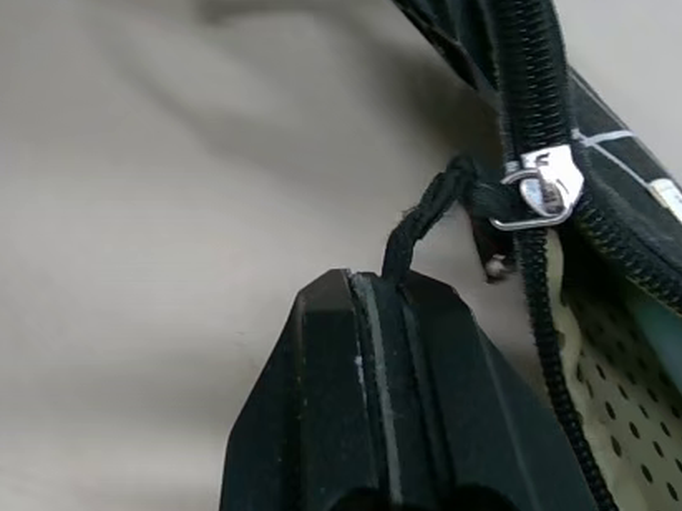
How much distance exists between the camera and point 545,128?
9.8 cm

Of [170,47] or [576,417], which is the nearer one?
[576,417]

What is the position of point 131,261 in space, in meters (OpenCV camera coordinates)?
(-0.052, 0.001, 0.162)

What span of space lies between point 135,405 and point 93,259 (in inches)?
1.47

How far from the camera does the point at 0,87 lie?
17.1 centimetres

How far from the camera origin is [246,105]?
0.188 meters

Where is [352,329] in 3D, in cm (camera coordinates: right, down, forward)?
(0.1, 0.8, 7.3)

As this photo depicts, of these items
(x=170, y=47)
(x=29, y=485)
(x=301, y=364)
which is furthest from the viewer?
(x=170, y=47)

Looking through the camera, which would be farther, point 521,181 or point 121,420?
point 121,420

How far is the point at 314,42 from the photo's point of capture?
20.1cm

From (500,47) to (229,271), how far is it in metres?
0.093

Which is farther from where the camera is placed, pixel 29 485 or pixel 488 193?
pixel 29 485

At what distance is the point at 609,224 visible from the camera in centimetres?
9.8

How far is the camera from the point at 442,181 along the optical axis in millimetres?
107

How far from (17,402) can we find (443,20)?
0.123 m

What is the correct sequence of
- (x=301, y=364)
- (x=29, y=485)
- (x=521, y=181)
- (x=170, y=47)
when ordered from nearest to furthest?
(x=301, y=364), (x=521, y=181), (x=29, y=485), (x=170, y=47)

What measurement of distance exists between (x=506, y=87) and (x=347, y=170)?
91mm

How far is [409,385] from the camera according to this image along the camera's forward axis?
68mm

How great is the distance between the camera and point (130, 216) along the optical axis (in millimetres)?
166

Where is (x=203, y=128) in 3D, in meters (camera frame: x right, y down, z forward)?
(-0.039, -0.036, 0.182)

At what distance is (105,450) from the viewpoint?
146mm

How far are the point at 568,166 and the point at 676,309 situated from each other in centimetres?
2.8

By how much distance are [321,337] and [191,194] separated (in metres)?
0.111
